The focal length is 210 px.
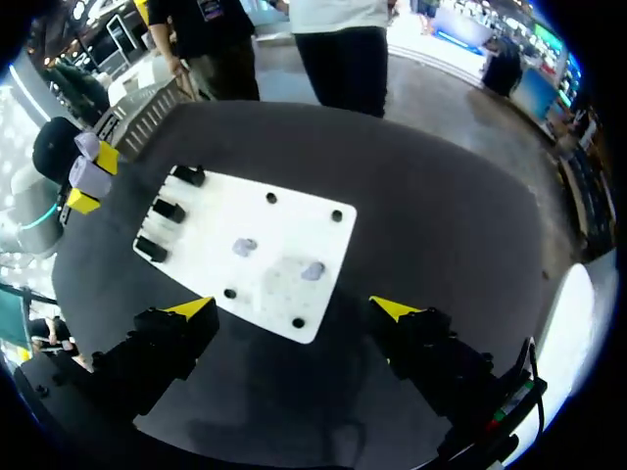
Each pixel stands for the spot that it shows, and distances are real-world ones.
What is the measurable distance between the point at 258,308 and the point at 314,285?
0.214 feet

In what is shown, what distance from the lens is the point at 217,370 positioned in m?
0.188

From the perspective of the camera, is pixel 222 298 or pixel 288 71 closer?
pixel 222 298

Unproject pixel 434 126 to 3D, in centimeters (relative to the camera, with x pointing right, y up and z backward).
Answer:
(95.2, 73.3, -113.0)

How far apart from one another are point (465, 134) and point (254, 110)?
1.605 meters

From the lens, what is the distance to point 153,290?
0.230 meters

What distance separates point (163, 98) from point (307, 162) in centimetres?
40.5

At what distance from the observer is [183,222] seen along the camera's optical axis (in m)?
0.252

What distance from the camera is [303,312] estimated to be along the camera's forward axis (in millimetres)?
198

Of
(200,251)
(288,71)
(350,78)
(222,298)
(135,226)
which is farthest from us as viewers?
(288,71)

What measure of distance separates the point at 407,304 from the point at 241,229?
206mm

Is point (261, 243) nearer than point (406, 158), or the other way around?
point (261, 243)

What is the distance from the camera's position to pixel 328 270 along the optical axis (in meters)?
0.210

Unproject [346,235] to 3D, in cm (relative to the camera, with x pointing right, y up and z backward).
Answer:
(4.8, -0.7, -22.1)

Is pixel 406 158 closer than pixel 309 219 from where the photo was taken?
No

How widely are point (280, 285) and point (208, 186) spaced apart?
6.74 inches

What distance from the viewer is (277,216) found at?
0.238 m

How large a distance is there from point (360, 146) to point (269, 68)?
6.865 ft

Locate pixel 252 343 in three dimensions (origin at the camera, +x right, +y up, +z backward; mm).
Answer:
(-54, -125, -198)

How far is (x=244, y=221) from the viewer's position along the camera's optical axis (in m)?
0.241

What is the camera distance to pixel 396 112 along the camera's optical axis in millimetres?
1232

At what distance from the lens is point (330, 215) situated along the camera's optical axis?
23.0 centimetres

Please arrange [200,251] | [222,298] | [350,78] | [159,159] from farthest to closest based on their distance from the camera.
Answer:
[350,78]
[159,159]
[200,251]
[222,298]
